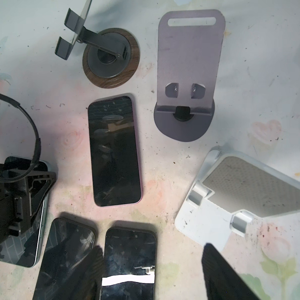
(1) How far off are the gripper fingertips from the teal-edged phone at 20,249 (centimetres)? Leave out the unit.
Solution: 25.9
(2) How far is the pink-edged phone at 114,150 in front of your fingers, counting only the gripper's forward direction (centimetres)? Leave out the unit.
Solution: 16.1
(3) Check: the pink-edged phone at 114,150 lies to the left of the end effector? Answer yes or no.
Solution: yes
